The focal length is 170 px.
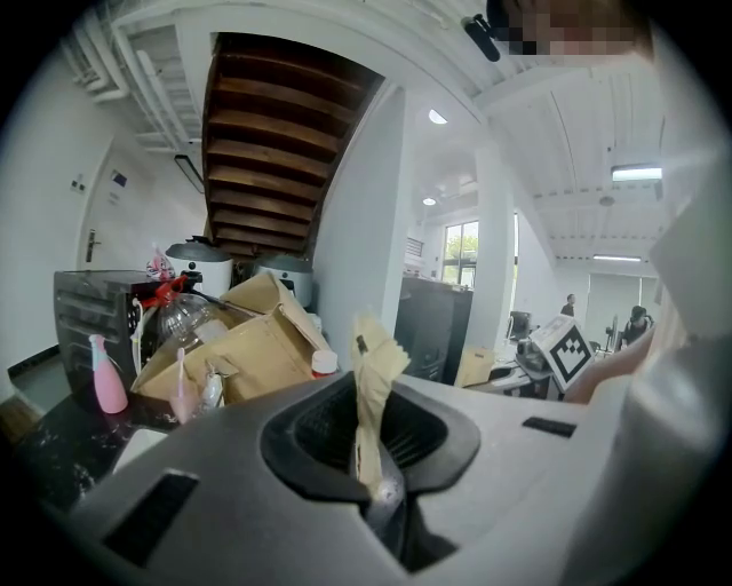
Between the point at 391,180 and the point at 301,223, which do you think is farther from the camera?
the point at 301,223

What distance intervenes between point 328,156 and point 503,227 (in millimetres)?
1629

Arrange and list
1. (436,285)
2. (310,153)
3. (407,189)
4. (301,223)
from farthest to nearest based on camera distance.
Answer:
(301,223)
(310,153)
(436,285)
(407,189)

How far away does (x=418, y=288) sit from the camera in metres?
1.018

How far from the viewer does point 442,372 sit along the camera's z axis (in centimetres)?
119.7

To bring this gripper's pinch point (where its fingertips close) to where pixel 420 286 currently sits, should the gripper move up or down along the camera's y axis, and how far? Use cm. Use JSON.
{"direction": "up", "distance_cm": 7.0}

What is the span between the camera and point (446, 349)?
47.52 inches

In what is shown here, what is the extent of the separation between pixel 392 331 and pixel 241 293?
2.527 feet

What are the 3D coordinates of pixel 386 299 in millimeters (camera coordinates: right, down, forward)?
(101, 47, 819)

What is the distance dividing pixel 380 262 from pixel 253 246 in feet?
6.513

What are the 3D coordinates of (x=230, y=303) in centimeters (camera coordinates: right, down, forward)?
(-60.5, 6.5, 66.1)

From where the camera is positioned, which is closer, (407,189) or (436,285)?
(407,189)

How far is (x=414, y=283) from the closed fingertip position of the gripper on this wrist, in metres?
0.963

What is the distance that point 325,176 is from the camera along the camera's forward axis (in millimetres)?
1499

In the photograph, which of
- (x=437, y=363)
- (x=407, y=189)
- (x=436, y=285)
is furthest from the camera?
(x=437, y=363)

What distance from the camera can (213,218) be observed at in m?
1.561

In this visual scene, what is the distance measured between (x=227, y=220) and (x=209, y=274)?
3.716 feet

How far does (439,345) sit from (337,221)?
1444 mm

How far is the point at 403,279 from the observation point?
1.036m

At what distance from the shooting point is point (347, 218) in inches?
56.18

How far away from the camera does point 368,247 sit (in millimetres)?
1009

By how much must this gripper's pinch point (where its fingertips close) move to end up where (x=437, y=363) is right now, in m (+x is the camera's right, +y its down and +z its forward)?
(0.507, 0.471, 1.004)

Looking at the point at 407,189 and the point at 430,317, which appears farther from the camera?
the point at 430,317

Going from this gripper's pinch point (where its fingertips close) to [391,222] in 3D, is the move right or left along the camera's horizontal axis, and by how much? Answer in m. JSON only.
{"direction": "right", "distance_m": 0.127}

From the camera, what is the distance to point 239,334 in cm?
35.0

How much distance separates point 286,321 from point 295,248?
215.8 centimetres

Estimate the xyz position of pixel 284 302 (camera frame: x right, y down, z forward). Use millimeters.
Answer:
(-196, 32, 396)
